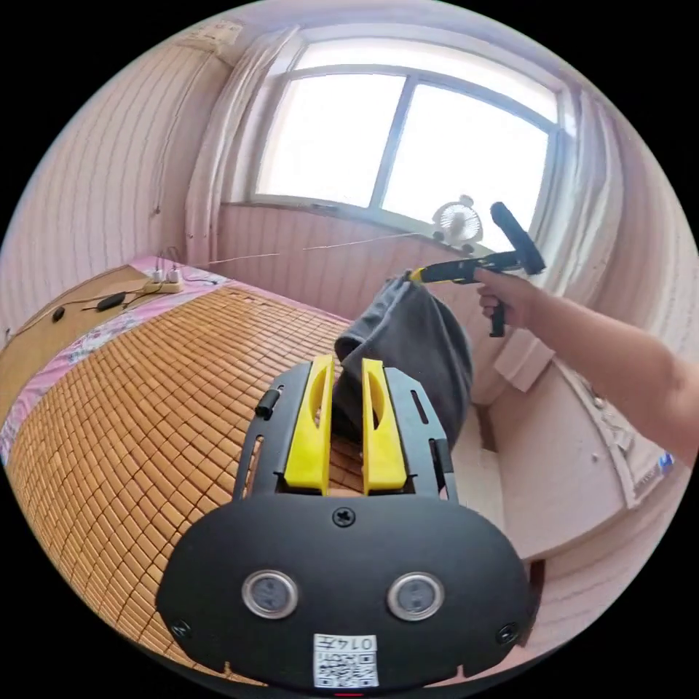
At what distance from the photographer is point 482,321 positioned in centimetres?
110.7
